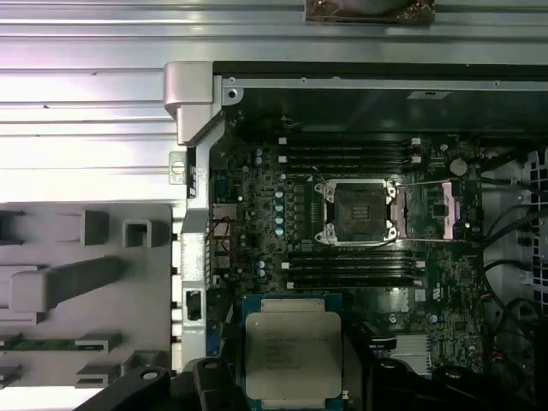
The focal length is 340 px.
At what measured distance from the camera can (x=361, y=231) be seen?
382 mm

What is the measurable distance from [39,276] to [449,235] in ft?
1.171

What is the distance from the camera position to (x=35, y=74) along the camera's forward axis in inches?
15.78

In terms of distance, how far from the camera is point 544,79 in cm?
24.2

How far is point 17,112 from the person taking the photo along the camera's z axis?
0.398m

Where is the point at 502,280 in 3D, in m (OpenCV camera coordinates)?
(0.272, 0.084, 0.399)

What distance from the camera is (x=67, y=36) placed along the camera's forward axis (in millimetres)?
403

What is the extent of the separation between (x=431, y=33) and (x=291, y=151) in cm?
23.8

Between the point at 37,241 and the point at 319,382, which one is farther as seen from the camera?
the point at 37,241

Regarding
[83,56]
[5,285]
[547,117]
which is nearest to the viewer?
[547,117]

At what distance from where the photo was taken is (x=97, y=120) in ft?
1.314

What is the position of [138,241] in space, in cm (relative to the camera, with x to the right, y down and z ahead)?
(-15.1, 3.6, 37.6)

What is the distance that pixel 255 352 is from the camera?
144 millimetres

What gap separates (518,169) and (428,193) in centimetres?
12.4

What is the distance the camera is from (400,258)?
1.250 feet

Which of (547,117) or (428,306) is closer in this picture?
(547,117)

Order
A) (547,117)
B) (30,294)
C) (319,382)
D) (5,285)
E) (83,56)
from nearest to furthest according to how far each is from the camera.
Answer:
(319,382) → (30,294) → (547,117) → (5,285) → (83,56)

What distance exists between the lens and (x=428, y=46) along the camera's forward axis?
41.6 centimetres

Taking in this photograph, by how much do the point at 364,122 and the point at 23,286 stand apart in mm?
336

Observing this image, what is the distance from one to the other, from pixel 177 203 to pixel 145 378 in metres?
0.314

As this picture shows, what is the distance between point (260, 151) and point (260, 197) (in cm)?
5.2

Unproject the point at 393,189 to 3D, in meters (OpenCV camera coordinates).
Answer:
(0.135, -0.023, 0.381)
